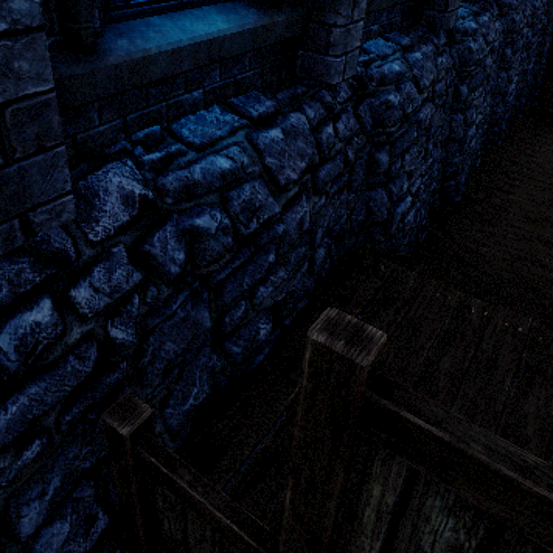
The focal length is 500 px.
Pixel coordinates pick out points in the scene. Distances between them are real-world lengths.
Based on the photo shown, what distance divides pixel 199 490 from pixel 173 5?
2.64m

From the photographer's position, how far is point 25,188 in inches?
79.9

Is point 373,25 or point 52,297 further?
point 373,25

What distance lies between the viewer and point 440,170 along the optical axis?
25.1ft

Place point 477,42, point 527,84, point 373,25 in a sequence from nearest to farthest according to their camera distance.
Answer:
point 373,25, point 477,42, point 527,84

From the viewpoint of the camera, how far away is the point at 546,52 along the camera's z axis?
1265 cm

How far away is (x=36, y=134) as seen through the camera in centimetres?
195

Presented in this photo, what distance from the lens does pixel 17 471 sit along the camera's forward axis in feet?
7.64

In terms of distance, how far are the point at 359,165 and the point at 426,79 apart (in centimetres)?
166

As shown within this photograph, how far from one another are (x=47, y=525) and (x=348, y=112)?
377 cm

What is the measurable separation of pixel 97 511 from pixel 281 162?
2.42 metres

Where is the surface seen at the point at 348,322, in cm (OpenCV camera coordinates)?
(18, 10, 128)

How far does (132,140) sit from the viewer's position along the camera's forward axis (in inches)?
117

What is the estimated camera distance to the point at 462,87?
7.14m

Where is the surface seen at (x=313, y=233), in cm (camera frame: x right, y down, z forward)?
(32, -40, 431)

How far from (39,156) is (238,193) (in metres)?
1.45

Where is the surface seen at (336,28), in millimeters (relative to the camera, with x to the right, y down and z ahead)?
(485, -1998, 3730)

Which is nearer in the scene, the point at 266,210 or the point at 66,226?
the point at 66,226

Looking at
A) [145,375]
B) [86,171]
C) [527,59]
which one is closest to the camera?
[86,171]

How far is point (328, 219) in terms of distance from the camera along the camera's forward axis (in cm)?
450

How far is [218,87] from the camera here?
343 centimetres

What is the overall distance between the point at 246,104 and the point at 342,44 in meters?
1.00

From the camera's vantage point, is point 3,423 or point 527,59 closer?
point 3,423
